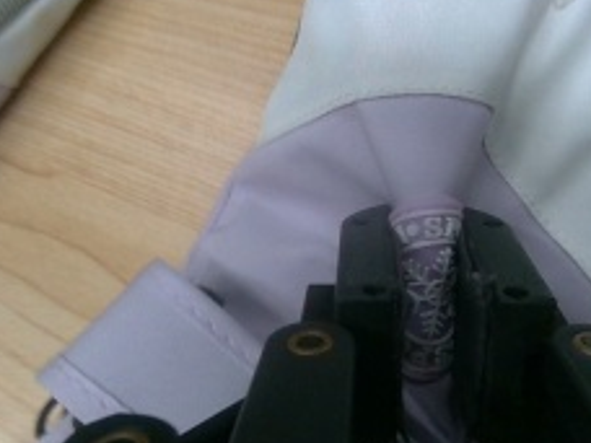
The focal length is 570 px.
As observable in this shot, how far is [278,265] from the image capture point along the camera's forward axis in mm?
114

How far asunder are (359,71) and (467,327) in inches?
1.91

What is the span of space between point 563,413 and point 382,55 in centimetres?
6.5

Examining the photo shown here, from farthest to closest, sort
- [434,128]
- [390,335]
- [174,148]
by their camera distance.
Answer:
[174,148]
[434,128]
[390,335]

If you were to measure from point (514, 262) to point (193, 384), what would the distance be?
2.20 inches

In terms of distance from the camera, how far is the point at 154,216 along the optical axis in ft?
0.51

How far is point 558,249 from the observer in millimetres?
108

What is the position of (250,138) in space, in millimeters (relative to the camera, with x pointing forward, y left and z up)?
(159, 12, 23)

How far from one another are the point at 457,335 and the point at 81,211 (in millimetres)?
113

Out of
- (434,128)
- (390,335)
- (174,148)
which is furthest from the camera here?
(174,148)

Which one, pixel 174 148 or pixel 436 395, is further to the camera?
pixel 174 148

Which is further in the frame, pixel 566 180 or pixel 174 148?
pixel 174 148

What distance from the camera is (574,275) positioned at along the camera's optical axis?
0.347ft

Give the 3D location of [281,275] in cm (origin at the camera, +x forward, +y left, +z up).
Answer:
(11.3, 0.2, -1.1)

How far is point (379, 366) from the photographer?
0.07 meters

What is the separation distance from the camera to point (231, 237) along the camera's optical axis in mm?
118

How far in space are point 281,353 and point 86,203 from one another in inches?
4.33

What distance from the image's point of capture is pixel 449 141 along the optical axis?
0.09 m

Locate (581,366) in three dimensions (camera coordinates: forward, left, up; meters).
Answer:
(0.062, -0.034, -0.017)

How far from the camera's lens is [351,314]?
0.243 feet

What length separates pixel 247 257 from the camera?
115 mm

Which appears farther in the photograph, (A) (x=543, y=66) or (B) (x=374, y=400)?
(A) (x=543, y=66)

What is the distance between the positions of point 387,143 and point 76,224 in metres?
0.10
